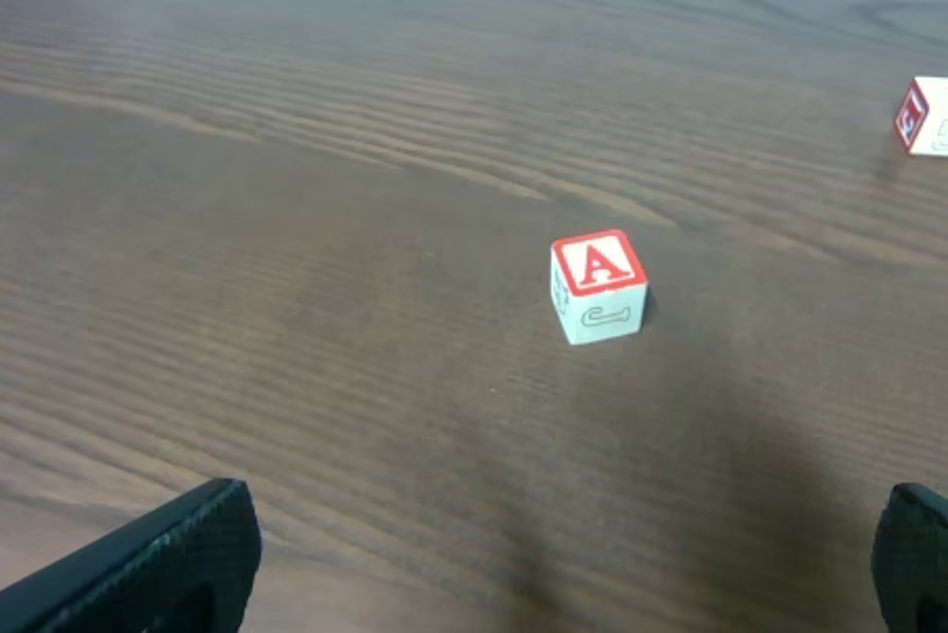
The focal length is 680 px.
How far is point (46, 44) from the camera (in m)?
0.407
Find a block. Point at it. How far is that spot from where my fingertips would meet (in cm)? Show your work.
Where the fingertips would meet: at (554, 519), depth: about 9.5 cm
Block: at (600, 280), depth: about 25.2 cm
Forward = object depth - fingertip depth = 25.2 - 9.5 = 15.7 cm
Right of the fingertips: about 1.5 cm
Down from the fingertips: about -3.3 cm
Straight-line distance = sqrt(forward^2 + right^2 + down^2) = sqrt(15.7^2 + 1.5^2 + (-3.3)^2) = 16.1 cm
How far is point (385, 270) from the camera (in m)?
0.292
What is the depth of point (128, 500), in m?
0.221
